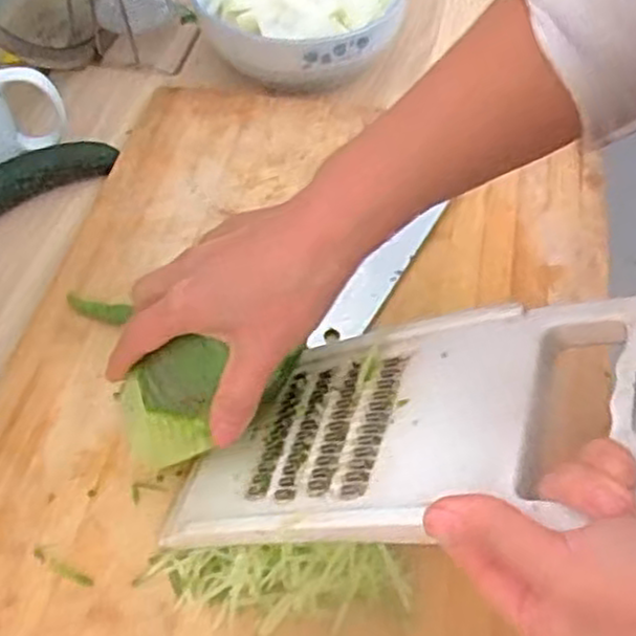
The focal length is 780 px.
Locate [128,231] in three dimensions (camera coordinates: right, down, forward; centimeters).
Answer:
(-13.2, -6.1, 53.5)

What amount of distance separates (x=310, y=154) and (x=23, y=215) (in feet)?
0.718

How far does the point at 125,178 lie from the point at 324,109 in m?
0.171

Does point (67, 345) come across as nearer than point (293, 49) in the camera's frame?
Yes

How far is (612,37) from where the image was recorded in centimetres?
27.1

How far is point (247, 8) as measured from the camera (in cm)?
60.9

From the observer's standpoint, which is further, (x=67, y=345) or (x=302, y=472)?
(x=67, y=345)

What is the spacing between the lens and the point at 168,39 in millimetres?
693

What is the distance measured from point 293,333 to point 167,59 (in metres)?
0.439

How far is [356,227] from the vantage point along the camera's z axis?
1.014ft

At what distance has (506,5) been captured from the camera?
289mm

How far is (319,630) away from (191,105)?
420 millimetres

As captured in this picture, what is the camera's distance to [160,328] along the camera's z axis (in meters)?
0.352

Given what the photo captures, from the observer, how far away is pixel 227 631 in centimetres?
37.5

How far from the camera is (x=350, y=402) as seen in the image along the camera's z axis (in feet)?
1.167

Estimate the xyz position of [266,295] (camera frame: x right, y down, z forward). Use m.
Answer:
(-0.022, -0.009, 0.325)

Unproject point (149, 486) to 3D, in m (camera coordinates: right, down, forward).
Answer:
(-0.093, 0.092, 0.425)

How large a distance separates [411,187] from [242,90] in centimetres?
37.9

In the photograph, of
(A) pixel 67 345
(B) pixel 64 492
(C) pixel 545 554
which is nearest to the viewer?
(C) pixel 545 554

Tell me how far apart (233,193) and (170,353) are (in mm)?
231

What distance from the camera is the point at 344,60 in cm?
61.0

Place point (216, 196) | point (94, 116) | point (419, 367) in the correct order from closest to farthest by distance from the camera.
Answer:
point (419, 367), point (216, 196), point (94, 116)

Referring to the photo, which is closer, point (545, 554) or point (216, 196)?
point (545, 554)
